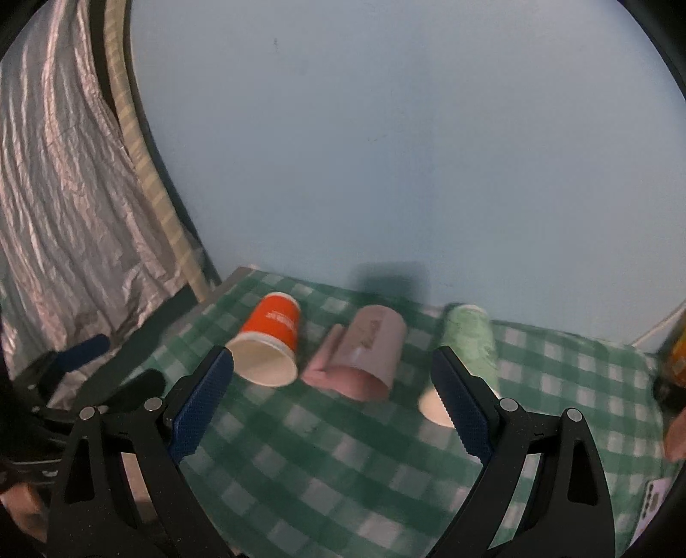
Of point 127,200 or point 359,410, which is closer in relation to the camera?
point 359,410

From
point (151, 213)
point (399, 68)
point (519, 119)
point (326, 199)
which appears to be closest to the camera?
point (519, 119)

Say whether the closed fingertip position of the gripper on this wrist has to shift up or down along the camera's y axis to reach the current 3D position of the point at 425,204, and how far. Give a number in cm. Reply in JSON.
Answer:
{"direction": "up", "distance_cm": 12.6}

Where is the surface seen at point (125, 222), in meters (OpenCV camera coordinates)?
(-0.449, -0.123, 0.434)

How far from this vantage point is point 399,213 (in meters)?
0.317

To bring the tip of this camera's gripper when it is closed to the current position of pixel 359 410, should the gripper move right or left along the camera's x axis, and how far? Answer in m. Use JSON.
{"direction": "right", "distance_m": 0.028}

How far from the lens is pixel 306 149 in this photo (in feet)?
1.038

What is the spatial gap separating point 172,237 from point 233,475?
18.40 inches

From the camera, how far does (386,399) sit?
27.8 cm

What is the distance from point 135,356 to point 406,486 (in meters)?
0.608

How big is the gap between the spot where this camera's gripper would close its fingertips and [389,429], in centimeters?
18.4

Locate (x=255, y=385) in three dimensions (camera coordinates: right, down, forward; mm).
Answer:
(-100, 137, 313)

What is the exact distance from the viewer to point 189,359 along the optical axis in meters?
0.353

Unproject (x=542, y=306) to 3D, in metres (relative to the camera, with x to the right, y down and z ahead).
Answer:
(0.292, 0.038, 0.286)

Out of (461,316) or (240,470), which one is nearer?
(240,470)

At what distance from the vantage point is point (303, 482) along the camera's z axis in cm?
21.2

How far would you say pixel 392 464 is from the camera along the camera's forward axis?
217 mm

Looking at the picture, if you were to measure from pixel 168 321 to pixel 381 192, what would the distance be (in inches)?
23.83

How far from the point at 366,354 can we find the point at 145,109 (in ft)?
2.144

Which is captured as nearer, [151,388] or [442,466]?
[151,388]

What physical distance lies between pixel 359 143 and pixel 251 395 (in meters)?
0.335

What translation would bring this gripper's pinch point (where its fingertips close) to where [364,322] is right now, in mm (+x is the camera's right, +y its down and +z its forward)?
(33, 11, 160)

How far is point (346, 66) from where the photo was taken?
0.734 ft

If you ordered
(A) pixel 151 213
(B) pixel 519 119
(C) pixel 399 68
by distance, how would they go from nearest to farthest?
(B) pixel 519 119
(C) pixel 399 68
(A) pixel 151 213

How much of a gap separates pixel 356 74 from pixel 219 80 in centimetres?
22.0

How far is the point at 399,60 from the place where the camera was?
0.197 meters

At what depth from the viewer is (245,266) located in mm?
544
